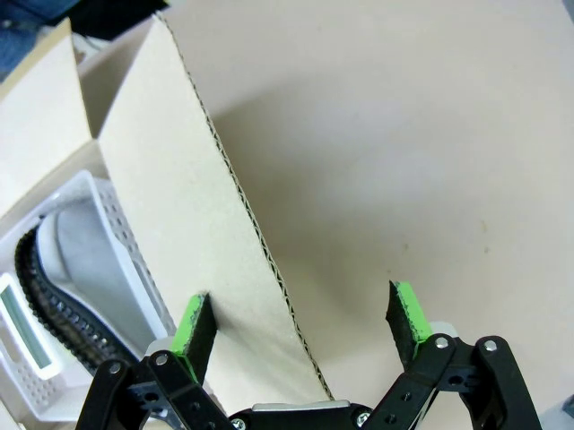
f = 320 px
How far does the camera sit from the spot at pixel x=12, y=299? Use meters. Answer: I'd say 0.279 m.
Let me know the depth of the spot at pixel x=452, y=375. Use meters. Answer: The depth is 0.088 m.
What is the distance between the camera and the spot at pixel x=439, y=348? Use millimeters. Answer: 91 mm or so.
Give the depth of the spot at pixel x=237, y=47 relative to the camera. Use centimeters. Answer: That's 26.5 cm.
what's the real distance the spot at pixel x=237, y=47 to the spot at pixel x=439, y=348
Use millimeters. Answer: My estimate is 282 mm.
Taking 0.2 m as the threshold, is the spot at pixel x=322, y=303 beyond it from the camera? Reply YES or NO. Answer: YES.
